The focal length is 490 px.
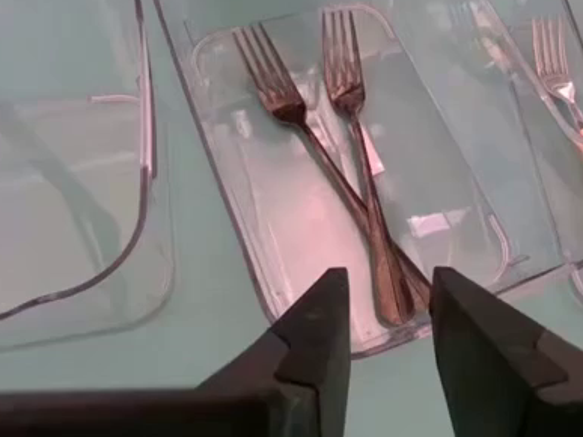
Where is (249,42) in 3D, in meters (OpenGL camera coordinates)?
(-0.027, 0.118, -0.339)

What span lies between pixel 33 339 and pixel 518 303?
0.26 meters

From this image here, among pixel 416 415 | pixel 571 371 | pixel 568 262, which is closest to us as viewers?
pixel 571 371

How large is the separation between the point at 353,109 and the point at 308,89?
0.03m

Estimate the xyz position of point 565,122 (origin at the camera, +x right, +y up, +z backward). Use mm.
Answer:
(188, 66, -321)

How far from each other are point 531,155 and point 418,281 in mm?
121

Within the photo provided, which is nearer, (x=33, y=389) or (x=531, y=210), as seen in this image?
(x=33, y=389)

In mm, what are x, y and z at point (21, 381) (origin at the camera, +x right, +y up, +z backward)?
(-129, -79, -257)

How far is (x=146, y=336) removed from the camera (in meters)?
0.27

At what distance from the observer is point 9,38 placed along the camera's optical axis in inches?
13.31

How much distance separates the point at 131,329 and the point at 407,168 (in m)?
0.18

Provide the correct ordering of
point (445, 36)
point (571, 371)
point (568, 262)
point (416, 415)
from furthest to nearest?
point (445, 36)
point (568, 262)
point (416, 415)
point (571, 371)

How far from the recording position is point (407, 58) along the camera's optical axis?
0.34m

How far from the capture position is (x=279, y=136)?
1.024 feet

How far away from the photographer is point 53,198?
29.5cm

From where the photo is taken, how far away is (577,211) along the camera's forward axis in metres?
0.29

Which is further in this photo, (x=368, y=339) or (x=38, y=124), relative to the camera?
(x=38, y=124)

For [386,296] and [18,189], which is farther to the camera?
[18,189]

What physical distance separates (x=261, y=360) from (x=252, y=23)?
32.0cm

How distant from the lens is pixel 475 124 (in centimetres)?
31.8

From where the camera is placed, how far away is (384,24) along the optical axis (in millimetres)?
350

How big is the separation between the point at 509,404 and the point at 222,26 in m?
0.33

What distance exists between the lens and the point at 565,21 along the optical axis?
0.36 m
